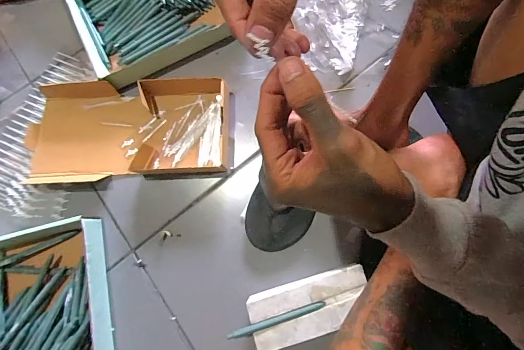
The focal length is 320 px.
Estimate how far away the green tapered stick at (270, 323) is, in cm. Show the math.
Edge pixels: (228, 338), (324, 302)
True size ≈ 15.1 cm
Size in pixels = √((324 - 228)² + (338 - 302)²) = 103 px
Depth = focal length · true size / size in pixels = 320 · 15.1 / 103 = 46.9 cm
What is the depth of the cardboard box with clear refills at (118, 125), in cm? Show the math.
Edge pixels: (26, 134), (233, 126)
True size ≈ 38.0 cm
Size in pixels = √((233 - 26)² + (134 - 126)²) = 207 px
Depth = focal length · true size / size in pixels = 320 · 38.0 / 207 = 58.7 cm
